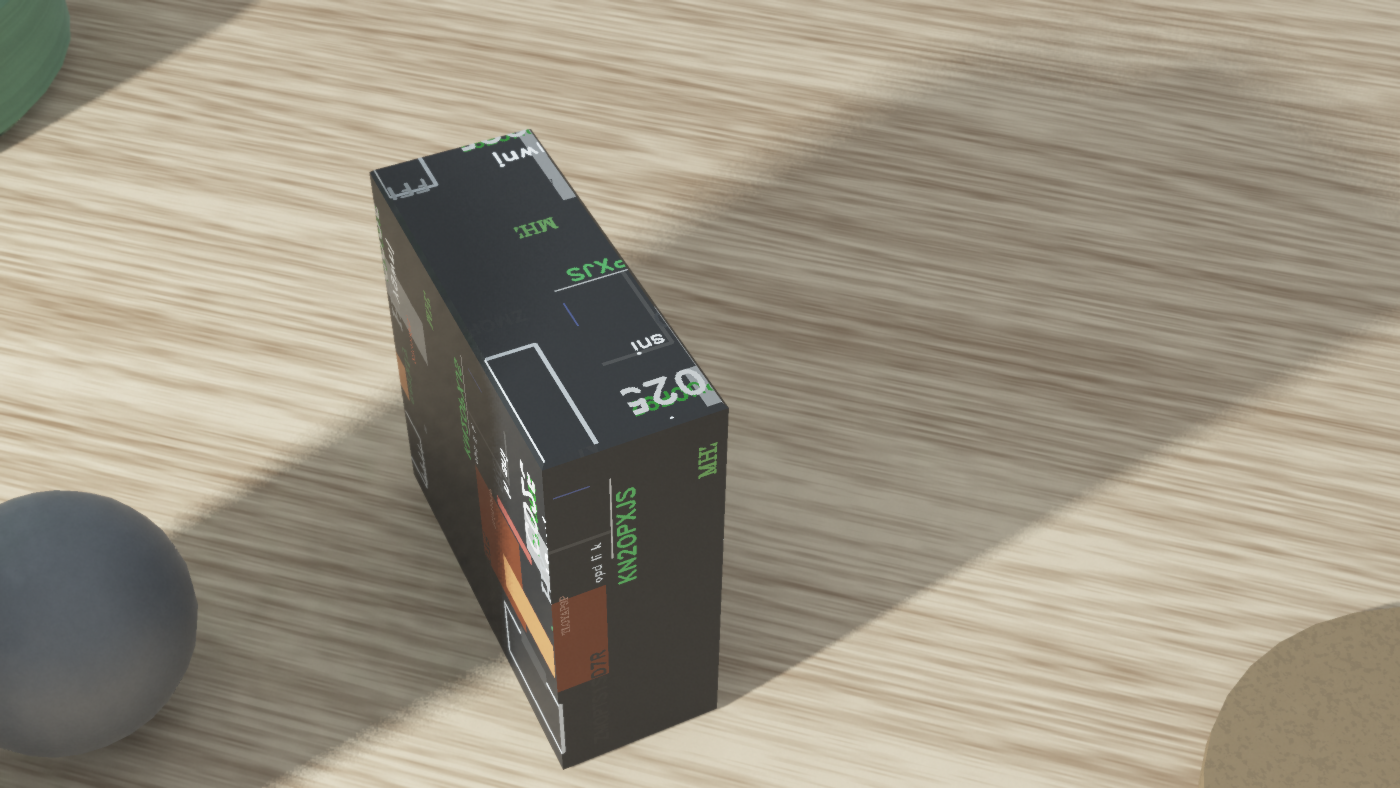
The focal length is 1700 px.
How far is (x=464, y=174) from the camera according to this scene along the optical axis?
0.909 feet

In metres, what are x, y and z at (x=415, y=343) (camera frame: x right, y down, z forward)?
(-0.048, -0.009, 0.287)

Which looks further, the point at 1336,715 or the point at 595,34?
the point at 595,34

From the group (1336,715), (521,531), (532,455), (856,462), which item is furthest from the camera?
(856,462)

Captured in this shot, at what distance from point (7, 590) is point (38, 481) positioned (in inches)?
2.98

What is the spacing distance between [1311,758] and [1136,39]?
0.22 m

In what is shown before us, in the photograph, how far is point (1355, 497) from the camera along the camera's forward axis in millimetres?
330

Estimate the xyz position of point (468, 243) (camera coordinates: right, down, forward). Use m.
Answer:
(-0.036, -0.023, 0.264)

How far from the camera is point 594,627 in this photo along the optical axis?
0.26 meters

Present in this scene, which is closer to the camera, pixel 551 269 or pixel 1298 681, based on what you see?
pixel 551 269

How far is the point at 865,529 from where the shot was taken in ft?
1.06

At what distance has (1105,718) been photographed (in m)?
0.29

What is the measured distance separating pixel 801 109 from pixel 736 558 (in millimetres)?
146

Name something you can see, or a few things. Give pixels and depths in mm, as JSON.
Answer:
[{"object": "box", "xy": [558, 441], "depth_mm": 234}]

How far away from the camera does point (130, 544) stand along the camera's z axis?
267 millimetres

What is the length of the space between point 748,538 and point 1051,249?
11.1cm

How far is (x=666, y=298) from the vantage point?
368mm

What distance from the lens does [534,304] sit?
0.835ft
